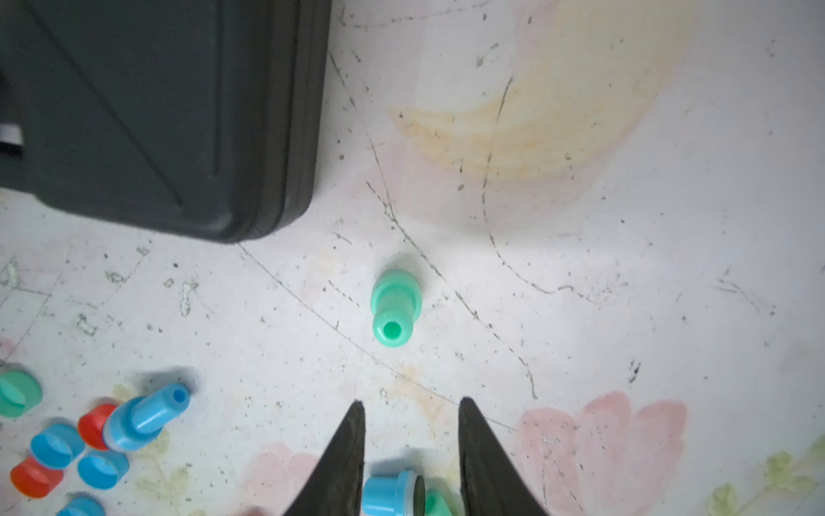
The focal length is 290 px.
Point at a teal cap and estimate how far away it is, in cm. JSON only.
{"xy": [396, 293], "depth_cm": 13.6}
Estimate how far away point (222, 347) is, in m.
0.171
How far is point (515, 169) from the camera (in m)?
0.143
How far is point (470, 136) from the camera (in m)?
0.140
